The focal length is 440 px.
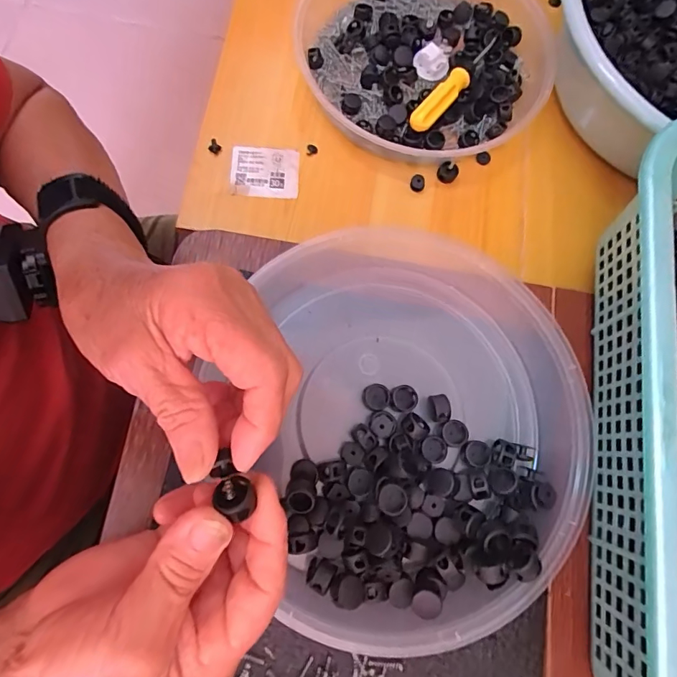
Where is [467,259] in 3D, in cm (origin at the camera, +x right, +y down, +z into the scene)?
(8.3, -5.2, 28.8)

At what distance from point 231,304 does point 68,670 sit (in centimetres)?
14.3

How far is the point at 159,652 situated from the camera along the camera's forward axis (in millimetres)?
167

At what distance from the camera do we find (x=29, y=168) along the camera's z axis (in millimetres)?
254

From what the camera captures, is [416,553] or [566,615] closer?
[416,553]

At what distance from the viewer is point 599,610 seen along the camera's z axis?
0.915 feet

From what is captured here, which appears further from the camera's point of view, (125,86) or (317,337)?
(125,86)

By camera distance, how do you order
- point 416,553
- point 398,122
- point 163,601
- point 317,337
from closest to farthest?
point 163,601
point 416,553
point 317,337
point 398,122

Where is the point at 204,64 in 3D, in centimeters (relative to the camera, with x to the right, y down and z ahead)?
(-34.6, -70.9, 108.7)

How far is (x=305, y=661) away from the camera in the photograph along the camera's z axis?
0.878ft

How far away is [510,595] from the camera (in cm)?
25.3

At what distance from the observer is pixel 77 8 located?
3.576 feet

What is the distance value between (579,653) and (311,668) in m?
0.167

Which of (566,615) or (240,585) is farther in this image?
(566,615)

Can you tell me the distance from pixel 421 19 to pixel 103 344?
43.1 centimetres

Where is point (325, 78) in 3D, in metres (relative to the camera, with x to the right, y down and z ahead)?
(-0.012, -0.239, 0.393)

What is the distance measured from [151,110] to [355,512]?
1.321 m

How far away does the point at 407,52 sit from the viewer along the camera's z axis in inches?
15.50

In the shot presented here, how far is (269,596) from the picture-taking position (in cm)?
18.7

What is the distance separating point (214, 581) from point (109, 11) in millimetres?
1400

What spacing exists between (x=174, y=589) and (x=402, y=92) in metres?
0.412

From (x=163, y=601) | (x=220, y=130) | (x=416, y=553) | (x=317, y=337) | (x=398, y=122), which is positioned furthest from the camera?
(x=220, y=130)

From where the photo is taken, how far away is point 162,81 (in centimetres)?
115.0
